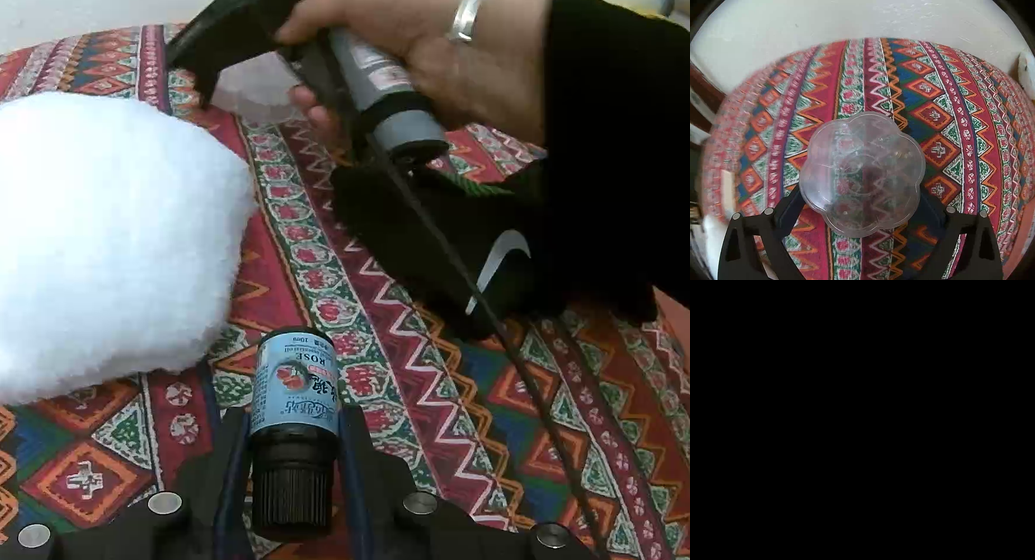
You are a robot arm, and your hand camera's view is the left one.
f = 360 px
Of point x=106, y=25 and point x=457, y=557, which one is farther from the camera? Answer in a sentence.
As for point x=457, y=557 and point x=106, y=25, the farther away is point x=106, y=25.
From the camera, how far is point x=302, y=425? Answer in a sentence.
The camera is separated from point x=302, y=425 by 3.6 inches.
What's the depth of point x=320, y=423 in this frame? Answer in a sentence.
Point x=320, y=423 is at a depth of 3.8 inches.
